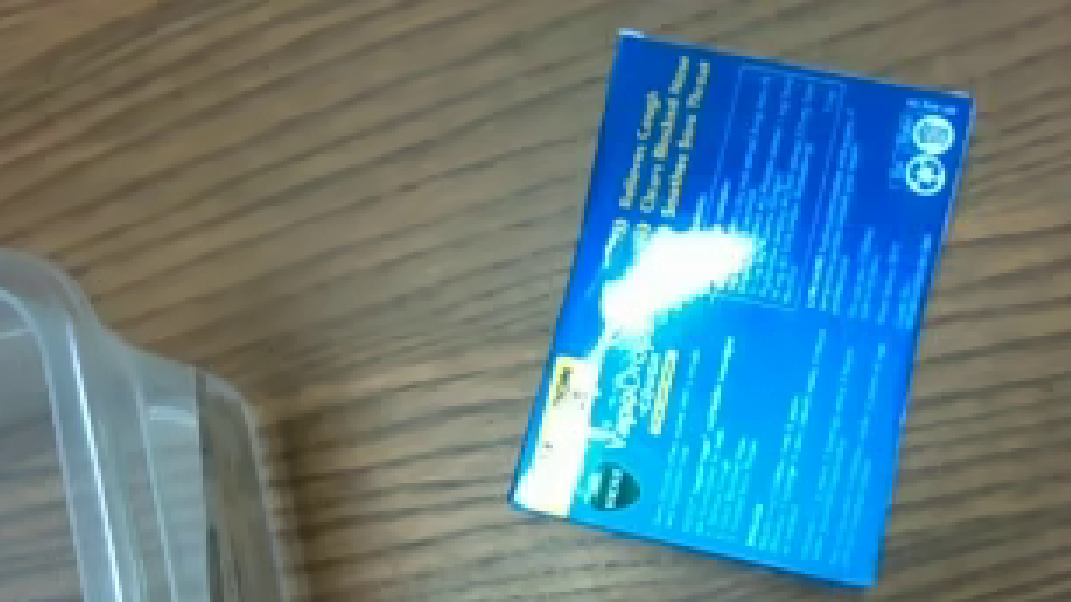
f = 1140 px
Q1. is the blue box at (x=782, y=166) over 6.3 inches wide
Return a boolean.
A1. false

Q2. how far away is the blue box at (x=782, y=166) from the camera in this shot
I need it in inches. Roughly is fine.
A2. The depth is 10 inches.

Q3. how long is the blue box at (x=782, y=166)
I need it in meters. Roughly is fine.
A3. I'd say 0.11 meters.

